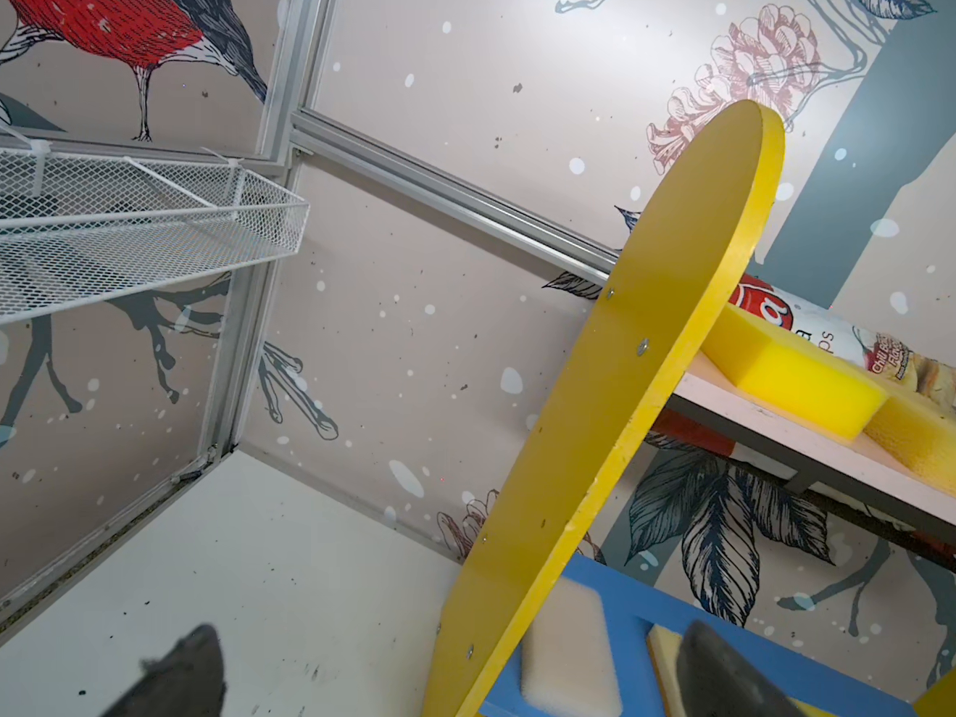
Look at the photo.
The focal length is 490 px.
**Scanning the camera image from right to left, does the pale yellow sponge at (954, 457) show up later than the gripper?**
no

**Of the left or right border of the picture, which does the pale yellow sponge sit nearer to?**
right

